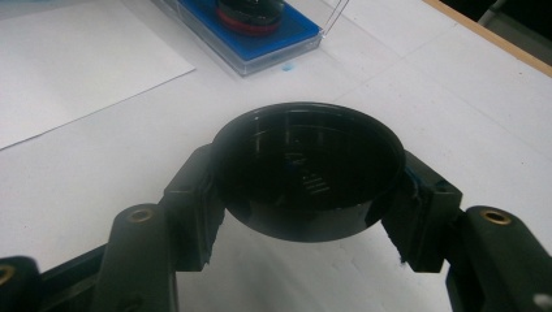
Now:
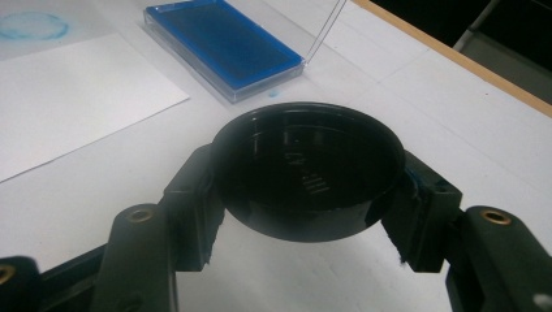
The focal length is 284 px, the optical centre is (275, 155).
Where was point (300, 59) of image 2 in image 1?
[317, 29]
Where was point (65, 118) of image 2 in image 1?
[56, 89]
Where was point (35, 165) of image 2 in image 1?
[21, 140]
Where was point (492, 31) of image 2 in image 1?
[515, 11]
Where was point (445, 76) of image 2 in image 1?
[475, 53]
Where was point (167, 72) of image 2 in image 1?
[170, 40]
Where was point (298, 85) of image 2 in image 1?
[315, 58]
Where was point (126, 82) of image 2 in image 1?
[125, 51]
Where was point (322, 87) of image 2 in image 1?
[340, 62]
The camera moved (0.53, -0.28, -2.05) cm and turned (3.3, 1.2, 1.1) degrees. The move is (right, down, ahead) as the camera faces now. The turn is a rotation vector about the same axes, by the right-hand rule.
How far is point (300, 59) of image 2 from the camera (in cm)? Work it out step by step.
In image 1: (317, 29)
Lens distortion: small
Corrected for the turn = (317, 29) rotated by (-3.3, -1.2, -1.1) degrees = (308, 48)
Parallax in y = 48 - 59 = -11 px
Pixels from centre = 48 - 155 = -107 px
Depth = (focal length * move down - pixels from centre * move ahead) / parallax = (284 * (-0.28) - (-107) * (-2.05)) / (-11) = (-79.52 - 219.35) / (-11) = -298.87 / (-11) = 27.2 cm
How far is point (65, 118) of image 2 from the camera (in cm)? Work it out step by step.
In image 1: (56, 89)
Lens distortion: small
Corrected for the turn = (56, 89) rotated by (-3.3, -1.2, -1.1) degrees = (48, 109)
Parallax in x = 48 - 65 = -17 px
Pixels from centre = 48 - 275 = -227 px
Depth = (focal length * move right - pixels from centre * move ahead) / parallax = (284 * 0.53 - (-227) * (-2.05)) / (-17) = (150.52 - 465.35) / (-17) = -314.83 / (-17) = 18.5 cm
